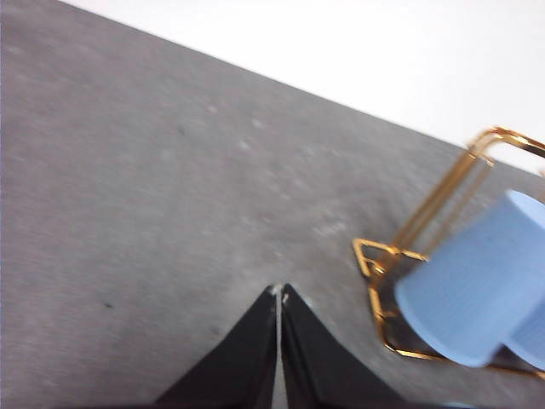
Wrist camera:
Tell me the along-axis distance from the gripper's tips to the gold cup rack at <443, 199>. (in cm) Leave out the unit. 18.1
For alignment with the gold cup rack at <443, 199>, would you move the gripper left or right? right
